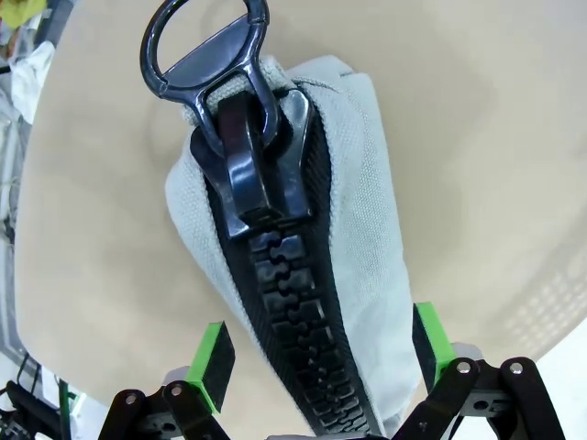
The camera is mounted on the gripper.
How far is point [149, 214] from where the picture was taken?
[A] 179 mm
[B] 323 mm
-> [A]
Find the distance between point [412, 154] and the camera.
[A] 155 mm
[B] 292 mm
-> [A]
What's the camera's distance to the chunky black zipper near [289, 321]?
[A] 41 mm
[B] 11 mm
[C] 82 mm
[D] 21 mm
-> [C]
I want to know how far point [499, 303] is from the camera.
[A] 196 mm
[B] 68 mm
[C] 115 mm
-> [A]
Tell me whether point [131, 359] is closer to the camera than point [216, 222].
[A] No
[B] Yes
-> [A]
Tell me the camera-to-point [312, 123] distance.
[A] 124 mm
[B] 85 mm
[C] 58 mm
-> [B]
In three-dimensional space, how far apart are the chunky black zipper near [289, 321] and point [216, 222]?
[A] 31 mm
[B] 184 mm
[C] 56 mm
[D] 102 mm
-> [A]
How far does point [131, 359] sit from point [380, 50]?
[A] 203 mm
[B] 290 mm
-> [B]
